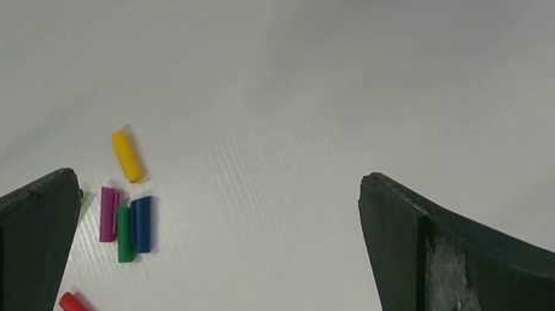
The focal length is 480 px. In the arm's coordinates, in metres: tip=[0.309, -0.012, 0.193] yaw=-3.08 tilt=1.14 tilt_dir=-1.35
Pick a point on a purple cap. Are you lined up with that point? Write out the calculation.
Purple cap: pixel (111, 195)
Spot straight below the gripper: (319, 207)
Error right in the image ≈ -0.155 m
Error up in the image ≈ 0.010 m
Image right, in the arm's axes = (cos(yaw), sin(yaw)) = (cos(-3.08), sin(-3.08)) = (-0.998, -0.062)
Image up, in the arm's axes = (-sin(yaw), cos(yaw)) = (0.062, -0.998)
Move = error right × image right + error up × image up = -0.155 × (-0.998, -0.062) + 0.010 × (0.062, -0.998) = (0.155, 0.000) m
Target = tip + move = (0.309, -0.012) + (0.155, 0.000) = (0.464, -0.012) m
Length of the move = √(0.155² + 0.000²) = 0.155 m
Lined up (within 0.02 m)? 0.155 ≥ 0.02, so no
